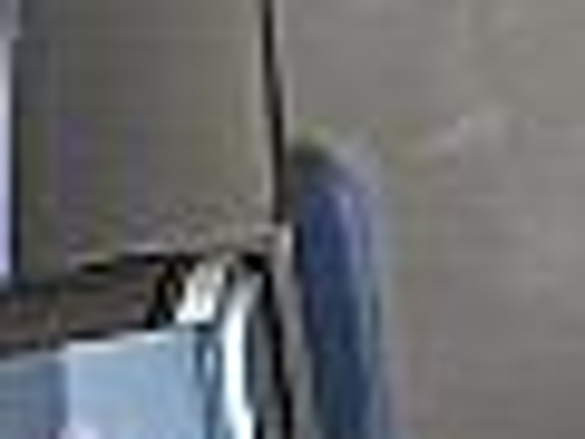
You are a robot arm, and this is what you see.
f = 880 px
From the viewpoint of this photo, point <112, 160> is 20 inches away.
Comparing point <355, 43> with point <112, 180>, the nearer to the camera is point <355, 43>.
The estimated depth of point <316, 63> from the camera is 17 inches.
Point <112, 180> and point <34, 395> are 10 inches apart.
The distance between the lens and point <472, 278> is 16 inches.
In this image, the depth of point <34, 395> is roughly 10 inches.
